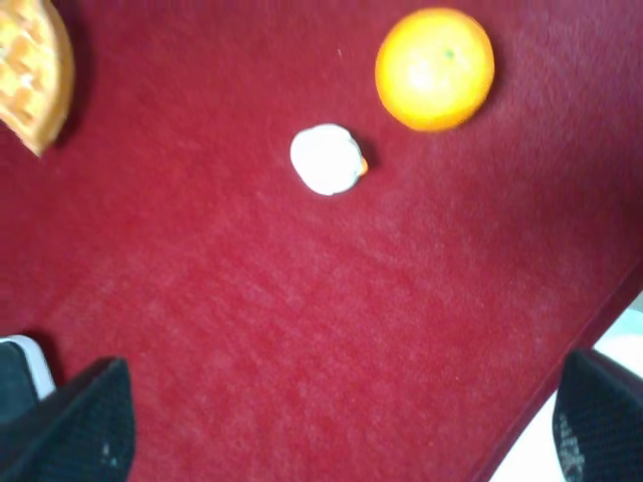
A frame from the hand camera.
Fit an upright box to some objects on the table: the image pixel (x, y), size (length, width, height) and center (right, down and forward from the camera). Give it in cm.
- orange fruit: [435, 67]; [7.1, 6.8, 7.1]; [7.0, -10.6, 40.4] cm
- small white toy: [328, 160]; [4.8, 4.2, 4.0]; [0.3, -5.5, 41.6] cm

